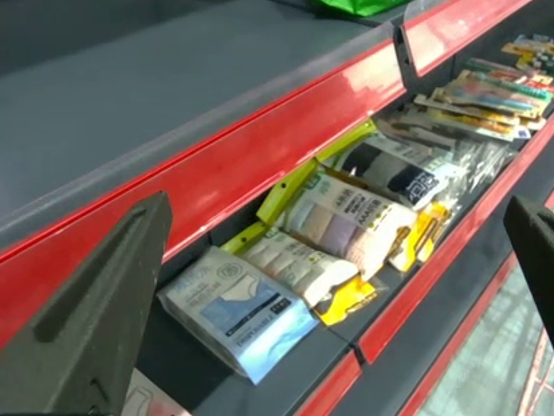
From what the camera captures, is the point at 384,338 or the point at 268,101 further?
the point at 384,338

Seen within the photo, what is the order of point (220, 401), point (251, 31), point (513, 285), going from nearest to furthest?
1. point (251, 31)
2. point (220, 401)
3. point (513, 285)

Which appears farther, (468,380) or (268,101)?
(468,380)

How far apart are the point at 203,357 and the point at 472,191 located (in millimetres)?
559

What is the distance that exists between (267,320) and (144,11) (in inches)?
15.18

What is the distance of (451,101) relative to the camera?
40.30 inches

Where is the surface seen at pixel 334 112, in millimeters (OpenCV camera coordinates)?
(37, -61, 284)

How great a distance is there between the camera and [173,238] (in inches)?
8.50

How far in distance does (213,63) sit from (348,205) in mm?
464

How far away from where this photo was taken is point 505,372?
107.4 cm

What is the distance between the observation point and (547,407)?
97.1 centimetres

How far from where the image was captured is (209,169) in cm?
22.8

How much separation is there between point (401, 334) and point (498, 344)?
1.037 ft

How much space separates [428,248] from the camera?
0.700m

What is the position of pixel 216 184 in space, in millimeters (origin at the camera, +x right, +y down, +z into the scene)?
(-31, -12, 231)

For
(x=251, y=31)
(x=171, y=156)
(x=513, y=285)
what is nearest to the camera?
(x=171, y=156)

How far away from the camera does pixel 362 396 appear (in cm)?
92.9

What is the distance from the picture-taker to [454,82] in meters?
1.095

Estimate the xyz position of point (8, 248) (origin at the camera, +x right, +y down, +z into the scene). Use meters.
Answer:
(-0.103, 0.016, 0.178)

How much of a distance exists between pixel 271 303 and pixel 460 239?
0.378 m

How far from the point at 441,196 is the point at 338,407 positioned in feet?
1.650

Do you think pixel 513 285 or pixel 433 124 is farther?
pixel 513 285

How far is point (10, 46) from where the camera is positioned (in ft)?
1.102
